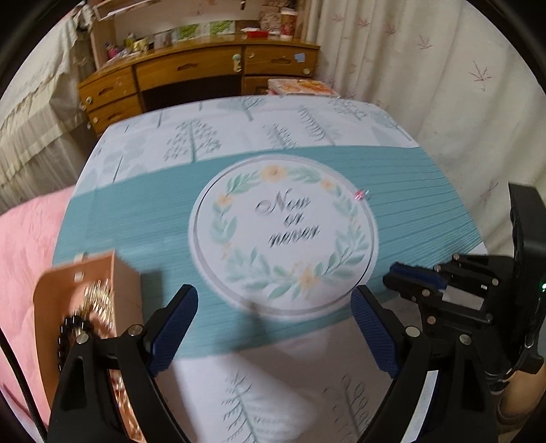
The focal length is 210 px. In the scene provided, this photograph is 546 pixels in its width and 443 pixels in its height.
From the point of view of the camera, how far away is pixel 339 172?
263 mm

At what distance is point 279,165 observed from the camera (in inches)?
10.24

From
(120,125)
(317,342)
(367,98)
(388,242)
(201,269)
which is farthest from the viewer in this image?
(367,98)

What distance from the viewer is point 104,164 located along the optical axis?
251mm

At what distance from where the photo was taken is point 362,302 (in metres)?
0.096

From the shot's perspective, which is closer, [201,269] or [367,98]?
[201,269]

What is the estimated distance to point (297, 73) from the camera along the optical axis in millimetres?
769

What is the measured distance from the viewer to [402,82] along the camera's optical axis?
391mm

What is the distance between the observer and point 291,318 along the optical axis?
0.165 meters

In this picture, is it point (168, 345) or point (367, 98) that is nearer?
point (168, 345)

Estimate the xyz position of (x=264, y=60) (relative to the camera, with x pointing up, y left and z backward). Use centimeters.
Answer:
(75.2, 3.0, -69.4)

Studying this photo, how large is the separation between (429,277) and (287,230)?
144 mm

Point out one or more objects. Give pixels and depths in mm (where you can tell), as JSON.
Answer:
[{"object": "pink charm", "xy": [362, 195], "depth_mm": 245}, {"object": "wooden desk", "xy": [191, 75], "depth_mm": 685}, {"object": "black bead bracelet", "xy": [68, 327]}, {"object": "tan cardboard box", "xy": [85, 276]}, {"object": "pink bed cover", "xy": [24, 239]}]

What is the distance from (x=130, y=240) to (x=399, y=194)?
34.5 cm

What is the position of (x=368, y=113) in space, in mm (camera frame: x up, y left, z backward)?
(266, -218, -385)

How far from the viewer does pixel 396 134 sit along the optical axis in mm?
351

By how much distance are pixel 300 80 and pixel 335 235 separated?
809 mm

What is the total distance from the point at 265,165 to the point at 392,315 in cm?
22.7
